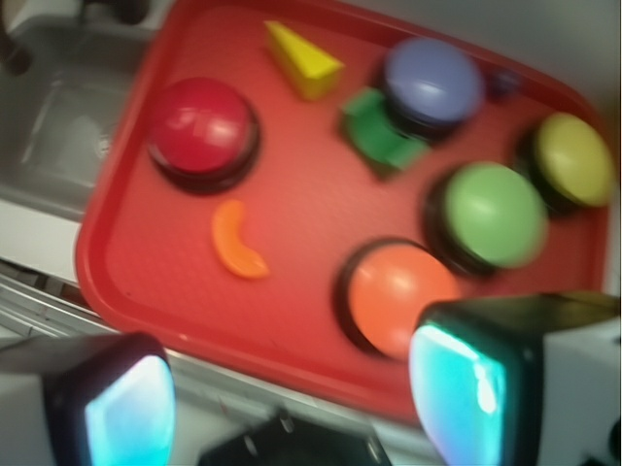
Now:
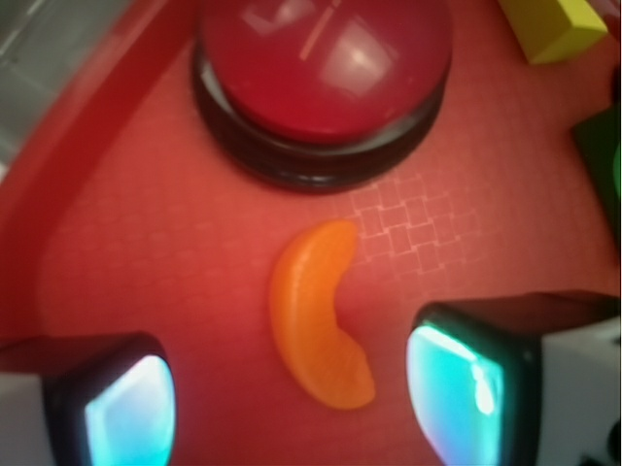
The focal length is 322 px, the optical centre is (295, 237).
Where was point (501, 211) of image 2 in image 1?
[308, 177]
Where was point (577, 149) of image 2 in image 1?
[344, 136]
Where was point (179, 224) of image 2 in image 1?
[163, 221]
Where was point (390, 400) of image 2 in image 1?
[275, 272]
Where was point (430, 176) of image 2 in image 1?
[270, 170]
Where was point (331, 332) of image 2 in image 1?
[237, 246]
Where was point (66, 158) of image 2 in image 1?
[104, 205]
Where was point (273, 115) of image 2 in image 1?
[188, 165]
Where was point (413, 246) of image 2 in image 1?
[270, 203]
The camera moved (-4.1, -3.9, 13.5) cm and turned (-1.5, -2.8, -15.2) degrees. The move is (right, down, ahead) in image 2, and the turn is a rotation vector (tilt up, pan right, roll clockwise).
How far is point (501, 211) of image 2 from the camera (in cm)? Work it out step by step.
Match in image 1: (308, 177)
Lens distortion: too large to triangulate
Estimated depth ≈ 11.6 cm
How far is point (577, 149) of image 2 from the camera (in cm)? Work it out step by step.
Match in image 1: (344, 136)
Lens distortion: too large to triangulate
Estimated depth ≈ 11.9 cm
